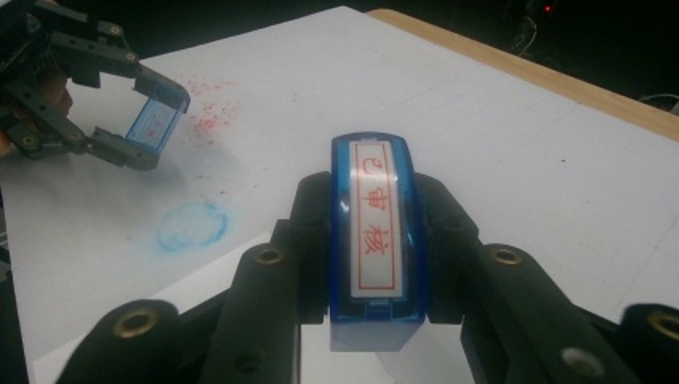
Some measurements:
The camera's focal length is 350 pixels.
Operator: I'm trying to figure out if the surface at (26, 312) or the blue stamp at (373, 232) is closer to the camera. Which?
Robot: blue stamp at (373, 232)
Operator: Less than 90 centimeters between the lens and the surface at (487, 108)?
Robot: Yes
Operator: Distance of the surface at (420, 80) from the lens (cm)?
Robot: 40.1
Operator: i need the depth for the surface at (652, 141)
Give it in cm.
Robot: 32.0
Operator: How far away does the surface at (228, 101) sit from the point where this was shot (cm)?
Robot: 36.6
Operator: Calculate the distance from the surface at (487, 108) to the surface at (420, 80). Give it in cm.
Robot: 8.3
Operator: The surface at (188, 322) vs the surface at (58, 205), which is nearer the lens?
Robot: surface at (188, 322)
